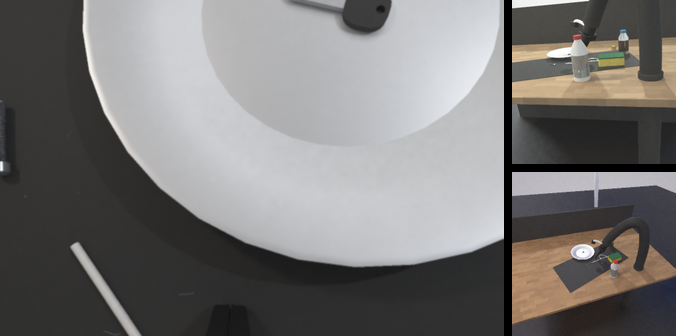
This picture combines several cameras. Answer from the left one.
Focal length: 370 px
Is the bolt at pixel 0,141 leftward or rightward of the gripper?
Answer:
From what I can see, left.
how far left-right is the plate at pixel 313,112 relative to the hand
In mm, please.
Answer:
It's 35 mm right.
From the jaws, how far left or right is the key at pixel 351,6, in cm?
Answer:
That's 5 cm right.
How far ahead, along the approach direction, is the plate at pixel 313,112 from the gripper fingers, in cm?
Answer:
About 3 cm along the axis.
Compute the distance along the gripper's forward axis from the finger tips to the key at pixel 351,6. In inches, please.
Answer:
2 in forward.
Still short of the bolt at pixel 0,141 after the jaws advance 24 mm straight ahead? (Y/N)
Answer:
Y.
